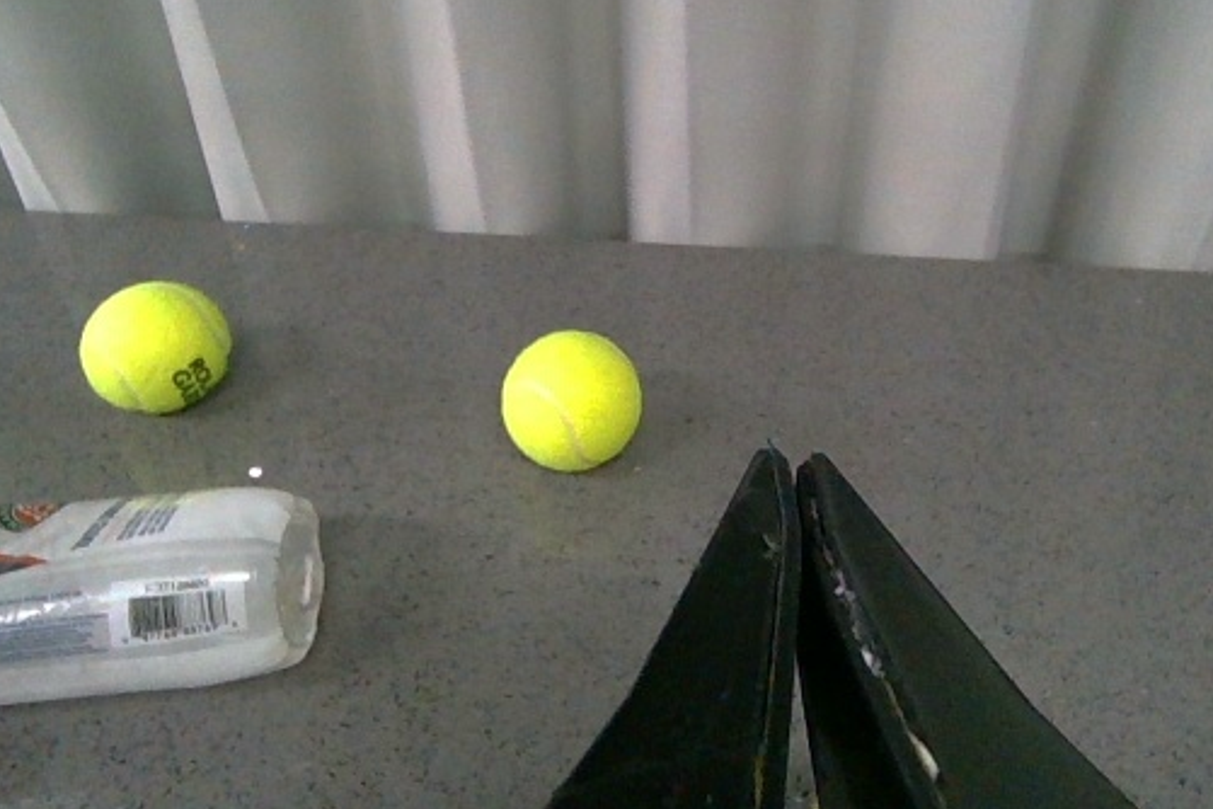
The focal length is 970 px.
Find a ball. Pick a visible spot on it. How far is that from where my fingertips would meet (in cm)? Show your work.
Where the fingertips would meet: at (766, 480), depth ≈ 10.0 cm
Ball: at (570, 391), depth ≈ 45.0 cm
Forward = object depth − fingertip depth = 45.0 − 10.0 = 35.0 cm
Right of the fingertips ≈ -6.4 cm
Down from the fingertips ≈ 3.7 cm
Total distance = √(forward² + right² + down²) = √(35.0² + (-6.4)² + 3.7²) = 35.8 cm
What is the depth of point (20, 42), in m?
0.620
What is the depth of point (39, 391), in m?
0.529
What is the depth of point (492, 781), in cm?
34.5
